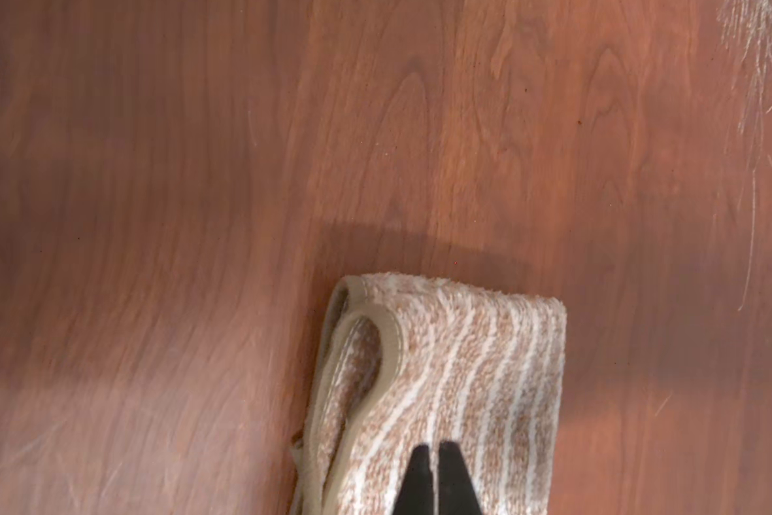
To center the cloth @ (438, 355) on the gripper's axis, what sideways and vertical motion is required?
left by 0.1 cm / down by 3.1 cm
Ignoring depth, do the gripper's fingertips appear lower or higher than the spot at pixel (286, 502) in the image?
higher
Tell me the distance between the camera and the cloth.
16.1 cm
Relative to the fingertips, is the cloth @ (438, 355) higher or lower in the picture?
higher
